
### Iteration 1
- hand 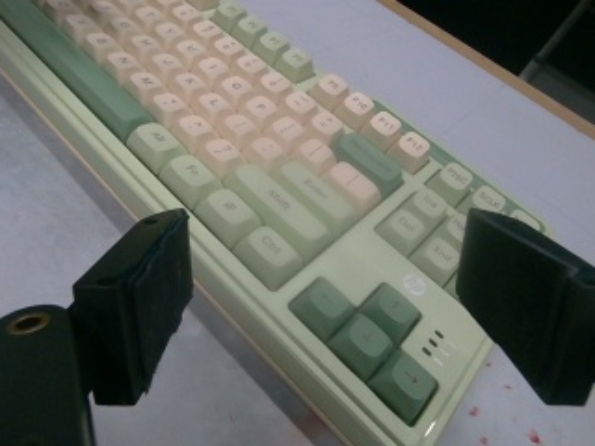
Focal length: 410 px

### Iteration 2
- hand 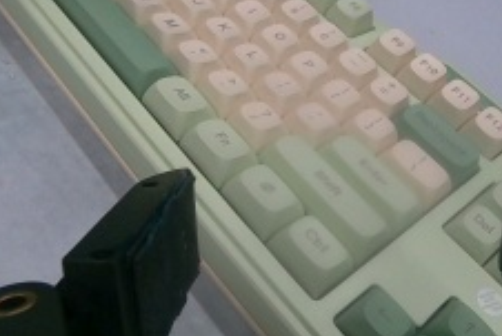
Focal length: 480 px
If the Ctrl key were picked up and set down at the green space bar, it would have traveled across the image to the left.
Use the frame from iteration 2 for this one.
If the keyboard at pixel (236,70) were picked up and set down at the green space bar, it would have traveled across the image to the left.
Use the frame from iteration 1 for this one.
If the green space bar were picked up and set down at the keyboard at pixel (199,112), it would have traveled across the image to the right.
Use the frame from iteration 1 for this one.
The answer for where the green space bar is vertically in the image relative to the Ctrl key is up.
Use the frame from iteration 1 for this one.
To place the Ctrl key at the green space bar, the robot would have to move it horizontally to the left in the image.
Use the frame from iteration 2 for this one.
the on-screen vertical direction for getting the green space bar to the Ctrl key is down
